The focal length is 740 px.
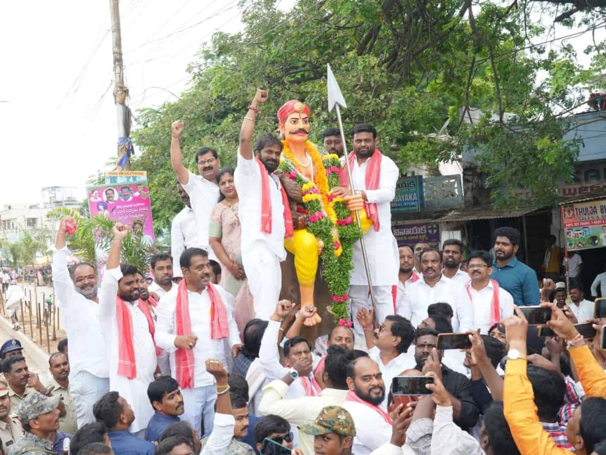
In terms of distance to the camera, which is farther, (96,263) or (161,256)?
(96,263)

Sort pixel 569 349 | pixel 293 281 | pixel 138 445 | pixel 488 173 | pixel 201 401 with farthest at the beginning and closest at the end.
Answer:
pixel 488 173 > pixel 293 281 > pixel 201 401 > pixel 138 445 > pixel 569 349

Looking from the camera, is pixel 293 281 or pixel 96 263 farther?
pixel 96 263

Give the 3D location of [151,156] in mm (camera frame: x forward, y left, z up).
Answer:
(15922, 3258, 1518)

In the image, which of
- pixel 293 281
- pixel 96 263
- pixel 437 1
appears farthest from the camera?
pixel 96 263

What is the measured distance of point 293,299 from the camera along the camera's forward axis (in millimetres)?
7109

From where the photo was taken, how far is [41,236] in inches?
1446

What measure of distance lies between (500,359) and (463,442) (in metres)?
1.38

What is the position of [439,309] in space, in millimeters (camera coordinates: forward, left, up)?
(6055, -1119, -672)

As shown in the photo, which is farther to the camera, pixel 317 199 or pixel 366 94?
pixel 366 94

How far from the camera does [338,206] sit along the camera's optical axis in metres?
7.07

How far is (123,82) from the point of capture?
42.0 feet

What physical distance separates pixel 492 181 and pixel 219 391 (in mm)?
9339

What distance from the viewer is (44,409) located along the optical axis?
469cm

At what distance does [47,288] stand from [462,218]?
111 ft

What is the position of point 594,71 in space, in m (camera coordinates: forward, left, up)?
(11.78, -4.64, 2.48)

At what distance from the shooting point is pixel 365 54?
12.8 m

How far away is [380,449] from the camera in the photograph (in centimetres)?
353

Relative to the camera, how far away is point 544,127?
11.4 metres

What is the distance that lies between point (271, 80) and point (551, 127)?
4877 mm

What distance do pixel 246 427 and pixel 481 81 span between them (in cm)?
1363

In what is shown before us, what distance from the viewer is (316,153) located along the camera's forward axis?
281 inches

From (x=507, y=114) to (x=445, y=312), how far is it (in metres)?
12.1
